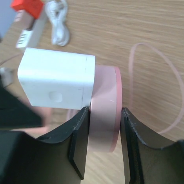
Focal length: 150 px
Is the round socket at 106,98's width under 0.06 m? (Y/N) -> Y.
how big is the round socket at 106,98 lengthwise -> 8.3 cm.
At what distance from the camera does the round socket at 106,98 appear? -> 13.1 cm.
